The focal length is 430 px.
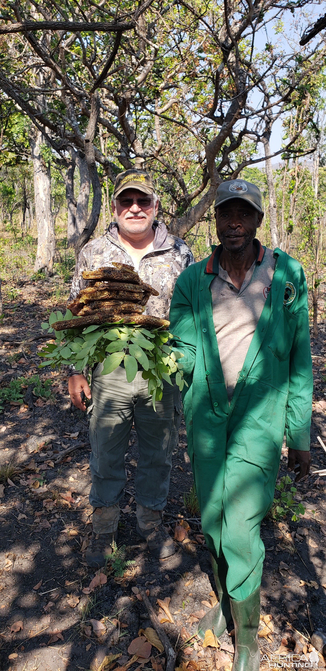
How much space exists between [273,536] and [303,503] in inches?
21.8

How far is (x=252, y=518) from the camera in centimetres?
199

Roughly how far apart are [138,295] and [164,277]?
583 millimetres

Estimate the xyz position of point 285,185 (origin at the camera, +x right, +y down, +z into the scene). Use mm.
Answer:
(2302, -2830, 8172)

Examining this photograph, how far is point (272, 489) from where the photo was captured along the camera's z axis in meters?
2.09

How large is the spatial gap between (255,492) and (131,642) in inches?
45.4

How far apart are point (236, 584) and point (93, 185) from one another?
4774mm

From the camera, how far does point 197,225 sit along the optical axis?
1530cm

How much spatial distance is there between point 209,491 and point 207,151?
525 centimetres

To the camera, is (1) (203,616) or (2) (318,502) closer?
(1) (203,616)

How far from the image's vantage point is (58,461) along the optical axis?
13.1 ft

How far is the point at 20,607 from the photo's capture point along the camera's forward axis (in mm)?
2564

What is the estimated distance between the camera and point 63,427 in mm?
4594

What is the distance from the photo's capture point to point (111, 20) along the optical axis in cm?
695

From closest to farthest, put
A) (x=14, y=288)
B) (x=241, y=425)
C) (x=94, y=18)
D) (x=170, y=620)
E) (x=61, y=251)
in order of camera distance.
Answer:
(x=241, y=425) → (x=170, y=620) → (x=94, y=18) → (x=14, y=288) → (x=61, y=251)

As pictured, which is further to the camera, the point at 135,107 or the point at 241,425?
the point at 135,107

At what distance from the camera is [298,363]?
7.07ft

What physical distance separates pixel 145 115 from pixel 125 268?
8.99 metres

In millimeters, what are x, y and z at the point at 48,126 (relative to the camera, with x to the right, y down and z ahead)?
(-1965, -3583, 7441)

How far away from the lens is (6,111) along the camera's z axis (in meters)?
8.15

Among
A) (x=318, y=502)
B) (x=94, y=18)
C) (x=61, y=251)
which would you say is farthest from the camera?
(x=61, y=251)

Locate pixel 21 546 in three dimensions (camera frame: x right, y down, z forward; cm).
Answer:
(-98, 147, 301)

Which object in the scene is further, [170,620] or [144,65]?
[144,65]
